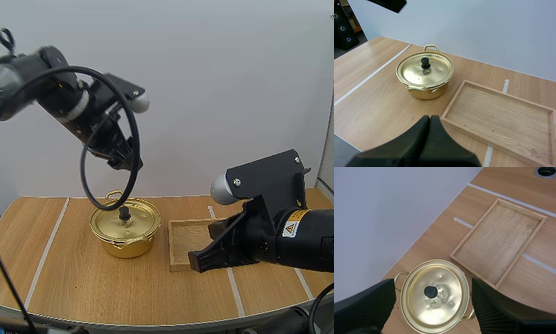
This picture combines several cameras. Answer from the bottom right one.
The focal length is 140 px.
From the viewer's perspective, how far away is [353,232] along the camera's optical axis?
30.1 centimetres

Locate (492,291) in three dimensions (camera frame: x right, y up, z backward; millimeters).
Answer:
(29, -26, -86)

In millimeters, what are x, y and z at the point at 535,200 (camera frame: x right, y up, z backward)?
(293, 163, -443)

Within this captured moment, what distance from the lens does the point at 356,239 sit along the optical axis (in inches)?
12.44

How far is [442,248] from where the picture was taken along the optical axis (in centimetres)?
44.9

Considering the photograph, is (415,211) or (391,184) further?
(415,211)

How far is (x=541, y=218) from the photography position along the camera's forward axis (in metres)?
0.394

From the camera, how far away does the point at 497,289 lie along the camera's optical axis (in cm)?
35.8

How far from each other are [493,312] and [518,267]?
34.2 centimetres

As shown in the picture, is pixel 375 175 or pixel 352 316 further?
pixel 375 175

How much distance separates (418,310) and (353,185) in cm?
29.3

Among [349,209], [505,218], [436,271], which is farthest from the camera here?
[505,218]

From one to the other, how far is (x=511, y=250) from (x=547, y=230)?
4.95 inches

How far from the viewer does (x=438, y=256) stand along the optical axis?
441mm

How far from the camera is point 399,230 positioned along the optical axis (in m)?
0.402

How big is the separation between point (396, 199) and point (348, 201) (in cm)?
10.5

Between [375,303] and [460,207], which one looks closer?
[375,303]

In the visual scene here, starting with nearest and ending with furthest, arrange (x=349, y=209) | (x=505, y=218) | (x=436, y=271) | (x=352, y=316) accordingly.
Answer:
(x=352, y=316)
(x=349, y=209)
(x=436, y=271)
(x=505, y=218)

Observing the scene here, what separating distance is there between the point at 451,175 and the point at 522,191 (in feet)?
0.843

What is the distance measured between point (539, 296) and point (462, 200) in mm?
398

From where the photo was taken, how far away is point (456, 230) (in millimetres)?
467

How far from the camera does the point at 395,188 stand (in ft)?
1.064

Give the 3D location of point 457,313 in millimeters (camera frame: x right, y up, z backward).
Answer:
(22, -136, -289)
